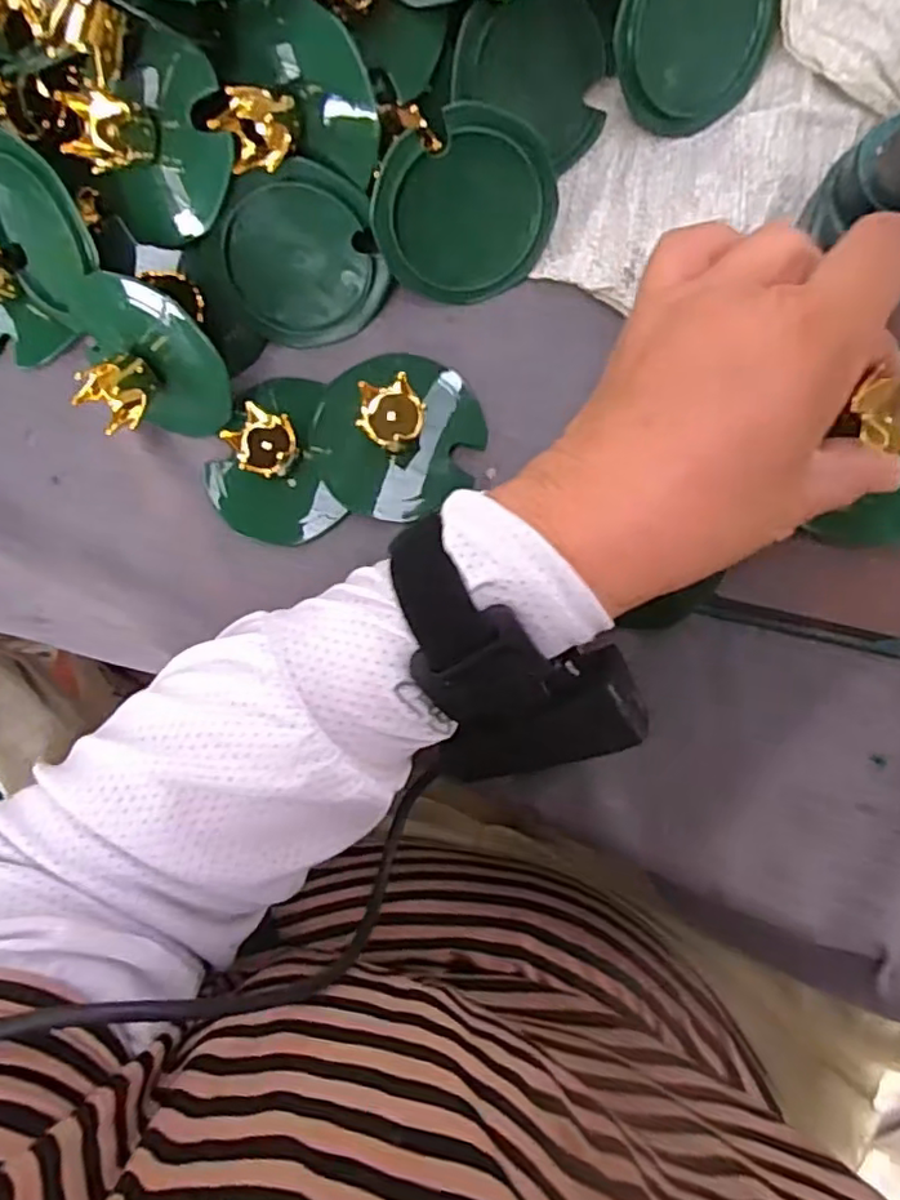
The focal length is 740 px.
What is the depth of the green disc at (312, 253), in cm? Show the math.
Edge pixels: (288, 160), (345, 339)
Physical span ≈ 8.1 cm
Span in pixels = √((345 - 288)² + (339 - 160)²) = 188 px
Distance from the camera = focal length × physical span / span in pixels = 740 × 8.1 / 188 = 31.9 cm
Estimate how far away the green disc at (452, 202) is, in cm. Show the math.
Edge pixels: (464, 102), (464, 304)
Physical span ≈ 8.5 cm
Span in pixels = 304 - 102 = 202 px
Distance from the camera = focal length × physical span / span in pixels = 740 × 8.5 / 202 = 31.1 cm
